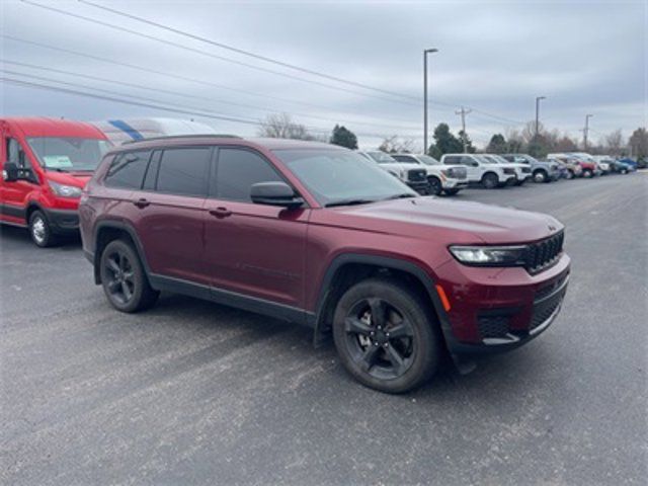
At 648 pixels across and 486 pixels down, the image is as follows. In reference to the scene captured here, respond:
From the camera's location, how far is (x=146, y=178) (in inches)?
207

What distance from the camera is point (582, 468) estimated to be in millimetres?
2721

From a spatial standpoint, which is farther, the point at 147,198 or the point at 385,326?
the point at 147,198

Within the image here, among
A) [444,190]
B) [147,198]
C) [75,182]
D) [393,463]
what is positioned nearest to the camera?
[393,463]

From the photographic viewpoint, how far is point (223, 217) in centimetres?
438

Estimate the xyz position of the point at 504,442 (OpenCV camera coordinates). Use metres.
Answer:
(1.08, 1.20, 2.97)

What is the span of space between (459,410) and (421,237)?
1.20 metres

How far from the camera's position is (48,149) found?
942cm

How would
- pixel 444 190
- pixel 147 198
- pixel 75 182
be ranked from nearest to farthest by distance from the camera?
pixel 147 198 → pixel 75 182 → pixel 444 190

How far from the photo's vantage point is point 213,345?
447cm

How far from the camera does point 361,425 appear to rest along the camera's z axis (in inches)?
125

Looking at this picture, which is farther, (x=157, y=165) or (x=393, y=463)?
(x=157, y=165)

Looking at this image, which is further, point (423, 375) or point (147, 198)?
point (147, 198)

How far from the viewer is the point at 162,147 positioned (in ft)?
17.0

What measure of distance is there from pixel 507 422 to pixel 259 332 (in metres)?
2.42

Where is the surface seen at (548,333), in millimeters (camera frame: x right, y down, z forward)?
(2110, 853, 4664)

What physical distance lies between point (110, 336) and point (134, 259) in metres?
0.92

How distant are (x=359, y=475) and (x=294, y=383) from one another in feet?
3.78

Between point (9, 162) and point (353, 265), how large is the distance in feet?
28.1

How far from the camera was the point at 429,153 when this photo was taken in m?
55.2

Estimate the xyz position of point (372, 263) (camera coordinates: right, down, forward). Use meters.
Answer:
(0.34, 0.15, 3.54)

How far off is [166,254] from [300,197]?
1741 millimetres

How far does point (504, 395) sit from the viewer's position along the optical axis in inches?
139
